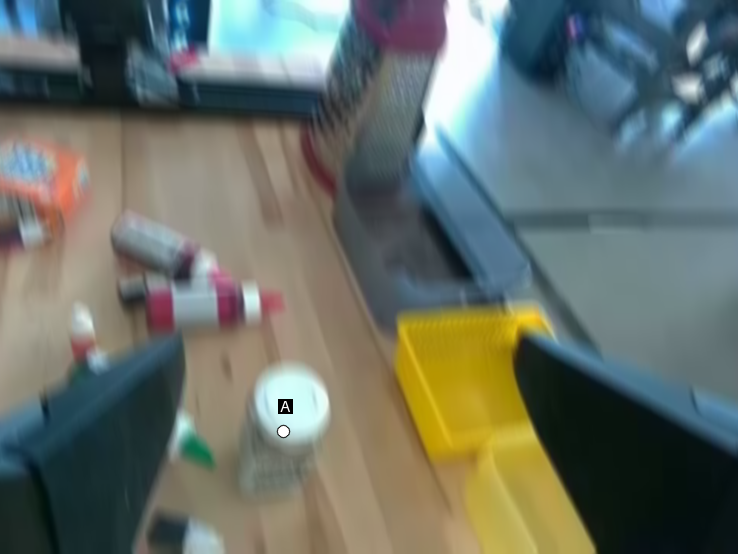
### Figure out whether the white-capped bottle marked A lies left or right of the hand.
Left

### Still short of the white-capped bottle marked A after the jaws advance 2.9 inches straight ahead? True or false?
True

